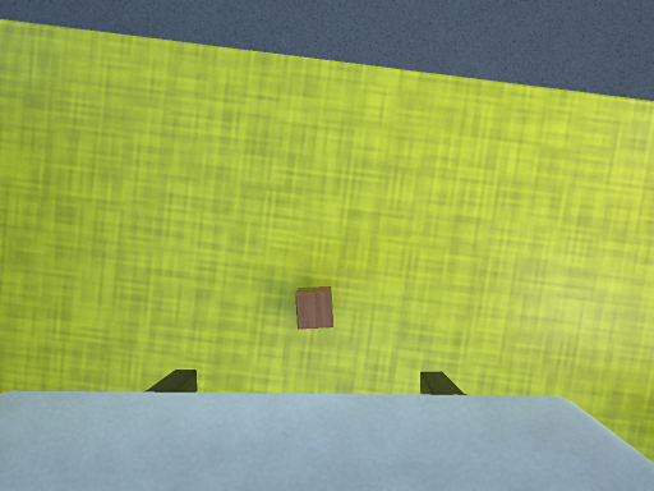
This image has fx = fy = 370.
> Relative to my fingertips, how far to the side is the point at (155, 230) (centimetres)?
11.2 centimetres to the left, more or less.
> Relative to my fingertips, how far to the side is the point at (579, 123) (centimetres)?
17.0 centimetres to the right, more or less.
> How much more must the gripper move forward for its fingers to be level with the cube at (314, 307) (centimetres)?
Roughly 8.7 centimetres ahead of the tips.
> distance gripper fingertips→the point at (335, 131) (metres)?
The gap is 0.164 metres.
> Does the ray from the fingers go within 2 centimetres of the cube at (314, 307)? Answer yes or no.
Yes.
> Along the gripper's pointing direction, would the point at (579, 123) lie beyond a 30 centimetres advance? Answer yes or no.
No.
